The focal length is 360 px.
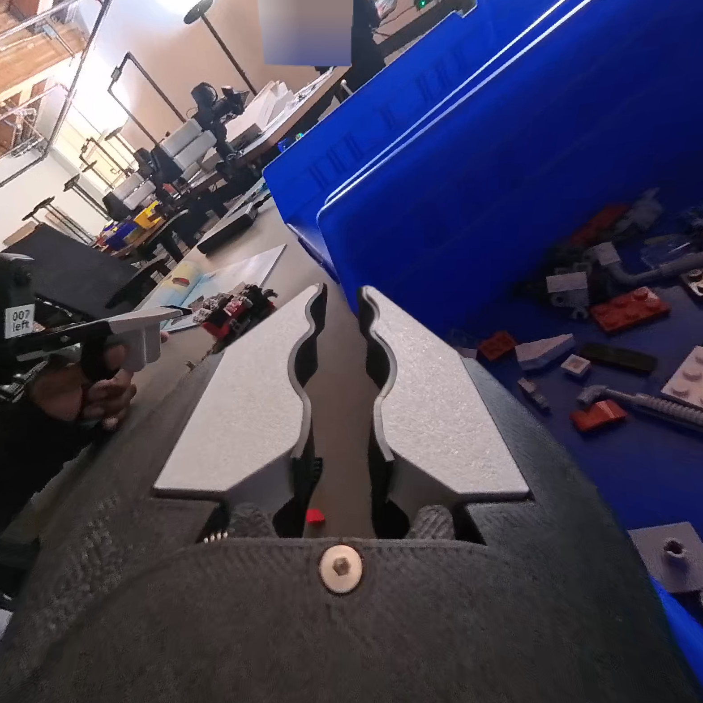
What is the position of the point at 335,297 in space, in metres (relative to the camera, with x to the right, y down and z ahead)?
(-0.015, -0.050, 0.316)

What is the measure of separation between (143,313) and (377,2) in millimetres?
3006

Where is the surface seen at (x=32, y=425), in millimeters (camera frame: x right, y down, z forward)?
(-314, 70, 354)

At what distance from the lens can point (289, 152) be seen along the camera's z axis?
33.7 centimetres

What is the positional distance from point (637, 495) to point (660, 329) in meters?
0.072

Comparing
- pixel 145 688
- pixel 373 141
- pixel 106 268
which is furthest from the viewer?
pixel 106 268

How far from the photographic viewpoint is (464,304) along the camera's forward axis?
0.206 meters

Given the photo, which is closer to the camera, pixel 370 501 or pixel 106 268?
pixel 370 501

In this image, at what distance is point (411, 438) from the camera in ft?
0.252

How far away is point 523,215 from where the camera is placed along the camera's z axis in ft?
0.619

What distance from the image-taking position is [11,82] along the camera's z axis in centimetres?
425.5

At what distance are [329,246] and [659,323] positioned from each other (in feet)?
0.481

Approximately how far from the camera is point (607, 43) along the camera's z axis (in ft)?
0.517

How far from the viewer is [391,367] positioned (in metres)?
0.094

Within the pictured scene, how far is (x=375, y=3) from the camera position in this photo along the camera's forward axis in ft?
7.200

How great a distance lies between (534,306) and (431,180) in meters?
0.087

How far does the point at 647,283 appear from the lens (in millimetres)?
168

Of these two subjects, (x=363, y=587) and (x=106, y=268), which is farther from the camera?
(x=106, y=268)

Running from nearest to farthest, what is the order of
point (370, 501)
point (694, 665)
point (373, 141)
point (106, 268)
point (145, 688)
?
point (145, 688) < point (694, 665) < point (370, 501) < point (373, 141) < point (106, 268)

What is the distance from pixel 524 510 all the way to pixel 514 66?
182 mm

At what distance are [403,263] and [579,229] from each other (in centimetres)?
10.4

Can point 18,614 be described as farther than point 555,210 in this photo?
No

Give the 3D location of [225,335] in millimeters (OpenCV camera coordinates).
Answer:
(-117, -17, 331)
